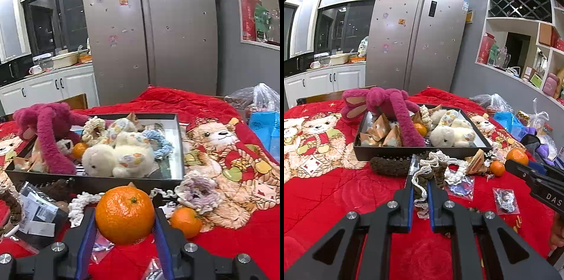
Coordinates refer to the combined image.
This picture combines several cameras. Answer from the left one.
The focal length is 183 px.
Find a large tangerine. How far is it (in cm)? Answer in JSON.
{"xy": [125, 214], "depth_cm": 10.2}
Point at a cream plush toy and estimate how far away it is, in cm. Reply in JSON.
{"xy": [118, 157], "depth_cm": 24.2}
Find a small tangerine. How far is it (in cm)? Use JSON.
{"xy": [185, 221], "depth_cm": 18.7}
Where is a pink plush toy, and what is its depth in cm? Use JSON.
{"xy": [47, 137], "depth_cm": 26.9}
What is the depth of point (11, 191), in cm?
15.9
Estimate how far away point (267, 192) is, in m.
0.217
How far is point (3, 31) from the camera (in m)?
1.479
